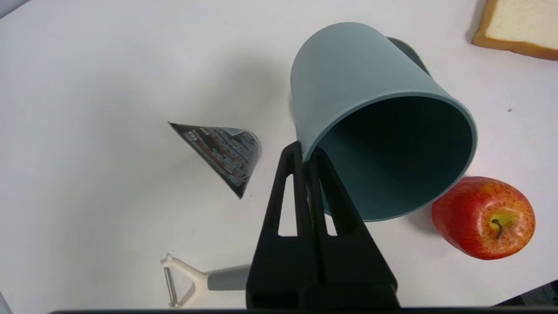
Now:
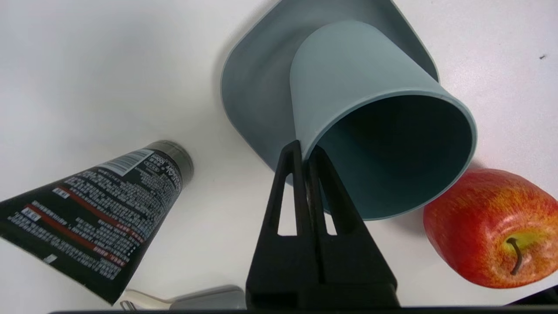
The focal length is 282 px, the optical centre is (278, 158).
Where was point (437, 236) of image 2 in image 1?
[443, 217]
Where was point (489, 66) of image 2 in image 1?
[477, 110]
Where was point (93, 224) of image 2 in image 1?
[220, 155]
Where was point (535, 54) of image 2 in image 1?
[504, 107]
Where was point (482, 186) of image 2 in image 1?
[474, 181]
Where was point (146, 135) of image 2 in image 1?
[230, 125]
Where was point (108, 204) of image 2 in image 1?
[225, 148]
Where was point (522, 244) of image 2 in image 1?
[502, 223]
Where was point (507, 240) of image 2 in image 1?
[492, 220]
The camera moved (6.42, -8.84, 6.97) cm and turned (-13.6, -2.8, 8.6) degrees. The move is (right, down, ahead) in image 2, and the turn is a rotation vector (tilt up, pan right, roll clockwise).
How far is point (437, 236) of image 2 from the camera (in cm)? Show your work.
Same point in image 1: (443, 217)
Lens distortion: small
With the camera's turn undone = (443, 217) rotated by (13.6, 2.8, -8.6) degrees = (462, 123)
Shift in y = 123 - 236 = -113 px
Pixels from centre = 123 - 158 = -35 px
Depth = (focal length · move down - pixels from centre · move ahead) / shift = (282 · (-8.84) - (-35) · 6.97) / (-113) = (-2492.88 - (-243.95)) / (-113) = -2248.93 / (-113) = 19.9 cm
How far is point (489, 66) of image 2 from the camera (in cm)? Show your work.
Same point in image 1: (477, 110)
Lens distortion: small
With the camera's turn undone = (477, 110) rotated by (13.6, 2.8, -8.6) degrees = (501, -2)
Shift in y = -2 - 66 = -68 px
Pixels from centre = -2 - 158 = -160 px
Depth = (focal length · move down - pixels from centre · move ahead) / shift = (282 · (-8.84) - (-160) · 6.97) / (-68) = (-2492.88 - (-1115.2)) / (-68) = -1377.68 / (-68) = 20.3 cm
